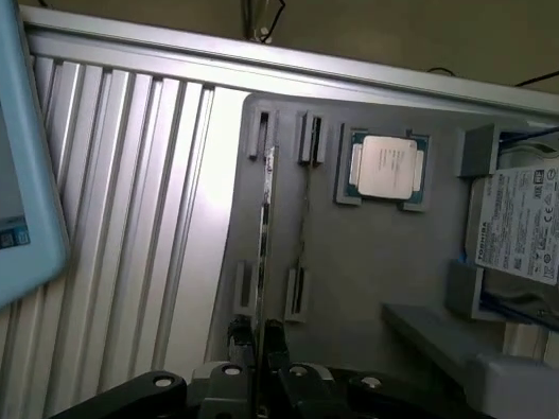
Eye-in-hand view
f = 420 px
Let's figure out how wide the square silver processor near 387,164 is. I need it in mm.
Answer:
49 mm
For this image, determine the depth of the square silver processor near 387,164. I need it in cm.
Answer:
28.6 cm
